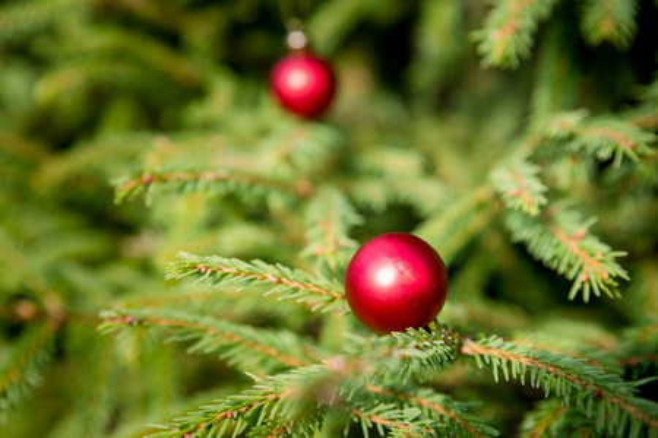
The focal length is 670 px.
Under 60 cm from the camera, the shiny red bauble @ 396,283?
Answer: Yes
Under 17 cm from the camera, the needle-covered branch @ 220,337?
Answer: No
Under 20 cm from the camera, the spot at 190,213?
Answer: No
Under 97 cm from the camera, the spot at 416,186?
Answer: Yes
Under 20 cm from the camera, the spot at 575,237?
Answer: No
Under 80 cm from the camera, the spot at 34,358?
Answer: Yes
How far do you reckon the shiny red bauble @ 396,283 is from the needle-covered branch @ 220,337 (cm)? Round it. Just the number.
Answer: 10
